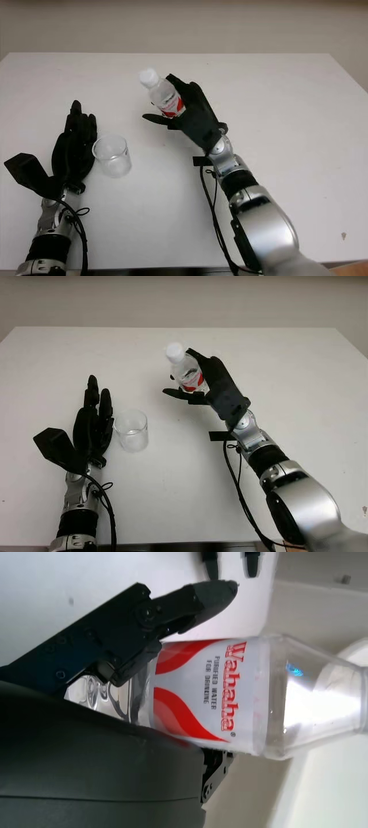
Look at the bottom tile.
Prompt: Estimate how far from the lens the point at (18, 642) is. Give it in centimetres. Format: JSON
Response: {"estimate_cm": 16.3}

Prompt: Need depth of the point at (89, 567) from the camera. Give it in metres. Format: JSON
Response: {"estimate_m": 0.189}

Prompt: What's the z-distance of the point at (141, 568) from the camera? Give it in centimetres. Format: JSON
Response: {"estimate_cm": 24.0}

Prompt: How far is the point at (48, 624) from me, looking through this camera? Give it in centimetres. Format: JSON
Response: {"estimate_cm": 17.7}

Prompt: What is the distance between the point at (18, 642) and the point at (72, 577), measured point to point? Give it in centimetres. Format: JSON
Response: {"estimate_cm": 6.6}

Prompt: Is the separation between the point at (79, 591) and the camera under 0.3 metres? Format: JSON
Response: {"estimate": true}

